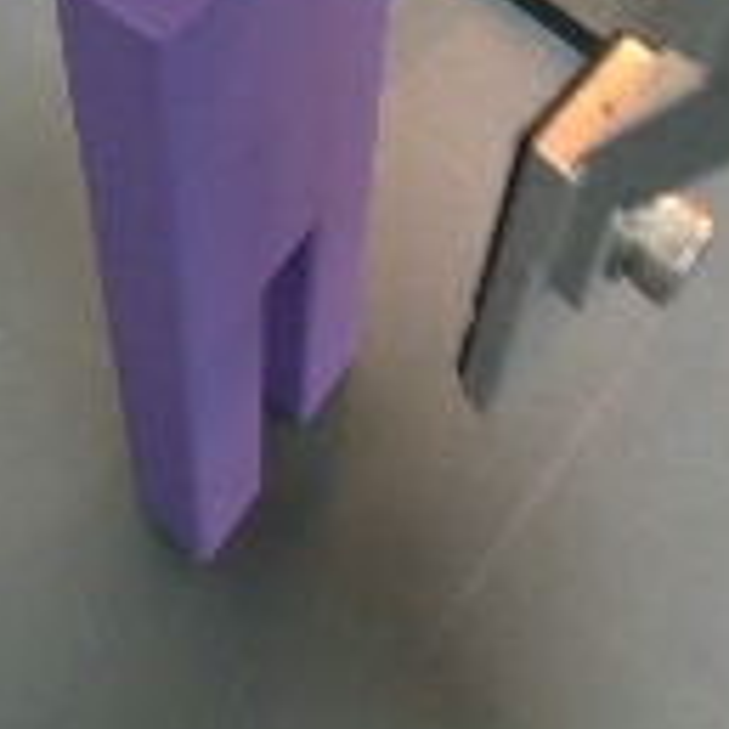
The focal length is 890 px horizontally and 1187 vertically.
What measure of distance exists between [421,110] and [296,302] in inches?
3.49

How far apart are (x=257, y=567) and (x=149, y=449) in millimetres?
31

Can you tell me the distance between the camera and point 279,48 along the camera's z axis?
0.117 meters

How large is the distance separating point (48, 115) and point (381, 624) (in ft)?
0.441

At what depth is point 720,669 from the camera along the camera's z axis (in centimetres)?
17.9

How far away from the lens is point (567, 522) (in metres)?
0.189

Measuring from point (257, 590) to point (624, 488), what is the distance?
79mm

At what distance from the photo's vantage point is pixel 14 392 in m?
0.189

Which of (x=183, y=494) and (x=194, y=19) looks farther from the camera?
(x=183, y=494)

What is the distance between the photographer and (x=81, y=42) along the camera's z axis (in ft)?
0.341

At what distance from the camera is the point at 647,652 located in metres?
0.179

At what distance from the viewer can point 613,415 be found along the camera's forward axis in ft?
0.665

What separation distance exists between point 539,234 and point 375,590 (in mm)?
78

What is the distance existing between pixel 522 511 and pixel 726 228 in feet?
0.278

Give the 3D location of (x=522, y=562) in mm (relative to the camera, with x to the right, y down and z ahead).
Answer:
(31, 30, 184)

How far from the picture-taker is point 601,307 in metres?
0.216

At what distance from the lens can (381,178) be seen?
8.98 inches

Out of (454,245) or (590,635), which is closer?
(590,635)

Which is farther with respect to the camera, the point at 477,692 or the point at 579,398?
the point at 579,398

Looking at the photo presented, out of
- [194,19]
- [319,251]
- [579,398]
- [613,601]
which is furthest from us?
[579,398]

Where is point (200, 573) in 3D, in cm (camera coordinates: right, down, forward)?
(-3.3, 3.1, 17.5)

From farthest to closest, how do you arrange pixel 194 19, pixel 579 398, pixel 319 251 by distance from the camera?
pixel 579 398 → pixel 319 251 → pixel 194 19

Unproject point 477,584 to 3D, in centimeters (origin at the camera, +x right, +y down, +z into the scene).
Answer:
(2.2, 3.3, 18.1)
